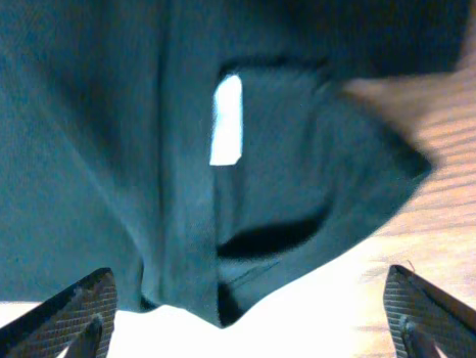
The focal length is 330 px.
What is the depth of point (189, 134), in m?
0.142
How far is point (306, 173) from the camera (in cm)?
14.7
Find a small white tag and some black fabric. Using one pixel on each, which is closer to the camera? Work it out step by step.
Small white tag: pixel (227, 97), depth ≈ 13.4 cm
Black fabric: pixel (75, 187), depth ≈ 15.9 cm
Comparison: 13.4 < 15.9
Closer to the camera: small white tag
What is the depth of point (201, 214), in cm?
15.8
